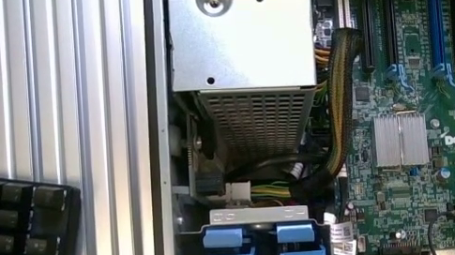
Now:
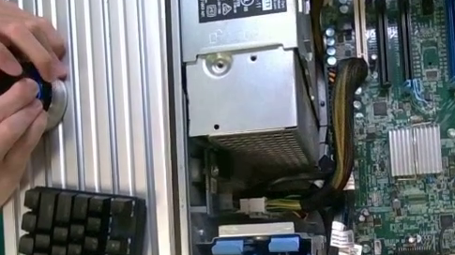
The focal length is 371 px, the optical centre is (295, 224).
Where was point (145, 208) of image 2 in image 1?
[80, 200]
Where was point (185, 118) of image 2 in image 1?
[167, 68]
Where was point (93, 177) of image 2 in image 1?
[5, 161]
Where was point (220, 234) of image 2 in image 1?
[213, 221]
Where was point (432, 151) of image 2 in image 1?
[418, 141]
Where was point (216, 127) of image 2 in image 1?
[210, 80]
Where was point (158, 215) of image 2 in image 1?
[96, 209]
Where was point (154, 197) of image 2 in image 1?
[91, 187]
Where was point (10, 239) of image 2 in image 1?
out of view
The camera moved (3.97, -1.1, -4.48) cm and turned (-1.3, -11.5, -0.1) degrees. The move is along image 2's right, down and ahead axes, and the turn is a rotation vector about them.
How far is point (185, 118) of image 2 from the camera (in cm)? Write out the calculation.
Same point in image 1: (167, 68)
Lens distortion: small
With the camera's turn undone = (167, 68) rotated by (1.3, 11.5, 0.1) degrees = (245, 65)
Shift in x = 245 − 185 = 60 px
Pixels from centre = 245 − 295 = -50 px
Depth = (focal length × move right − pixels from centre × move ahead) / shift = (371 × 3.97 − (-50) × (-4.48)) / 60 = (1472.87 − 224) / 60 = 1248.87 / 60 = 20.8 cm
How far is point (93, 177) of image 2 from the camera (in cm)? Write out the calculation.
Same point in image 1: (5, 161)
Lens distortion: too large to triangulate
Estimated depth ≈ 39.5 cm
